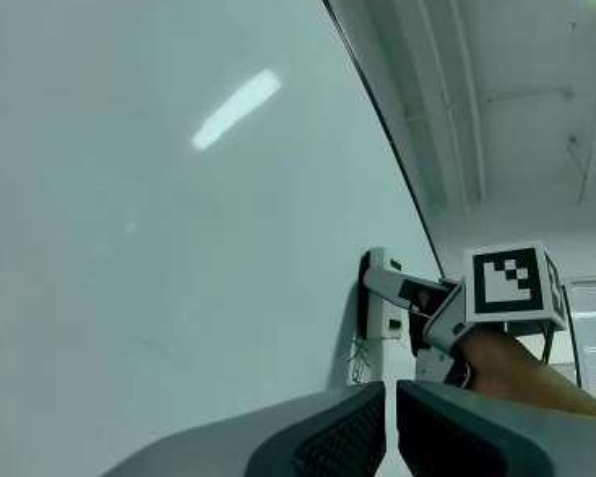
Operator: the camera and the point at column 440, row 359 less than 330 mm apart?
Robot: yes
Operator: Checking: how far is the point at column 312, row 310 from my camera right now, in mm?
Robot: approximately 215 mm
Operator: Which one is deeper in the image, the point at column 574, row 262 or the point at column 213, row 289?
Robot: the point at column 574, row 262
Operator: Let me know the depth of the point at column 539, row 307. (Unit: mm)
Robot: approximately 106 mm
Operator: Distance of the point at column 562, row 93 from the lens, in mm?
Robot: approximately 1097 mm
